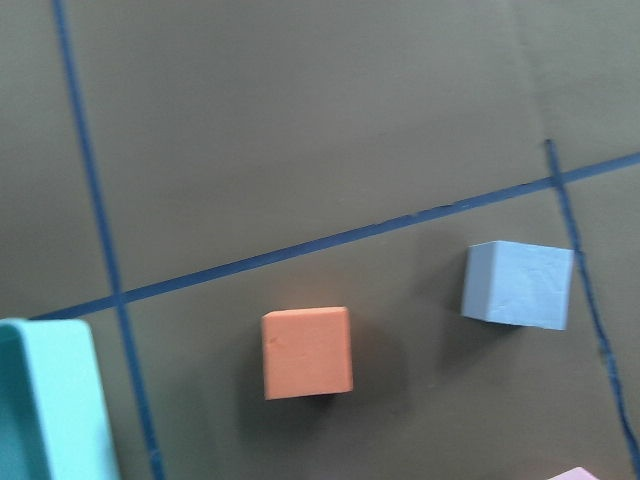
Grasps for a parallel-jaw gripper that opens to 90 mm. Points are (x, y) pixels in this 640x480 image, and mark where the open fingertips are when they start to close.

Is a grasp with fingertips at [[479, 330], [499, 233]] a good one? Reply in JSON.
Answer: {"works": true}

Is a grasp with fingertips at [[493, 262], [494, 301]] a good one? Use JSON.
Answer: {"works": false, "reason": "too_narrow"}

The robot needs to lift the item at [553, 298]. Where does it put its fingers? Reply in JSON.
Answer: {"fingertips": [[505, 338], [519, 230]]}

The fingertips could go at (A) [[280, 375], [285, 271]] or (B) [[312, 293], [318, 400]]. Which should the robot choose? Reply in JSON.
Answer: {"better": "B", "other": "finger_hits_object"}

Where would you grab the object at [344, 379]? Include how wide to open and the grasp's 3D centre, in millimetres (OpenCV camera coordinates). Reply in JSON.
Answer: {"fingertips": [[253, 352], [360, 341]], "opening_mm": 87, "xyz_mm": [-11, 84, 377]}

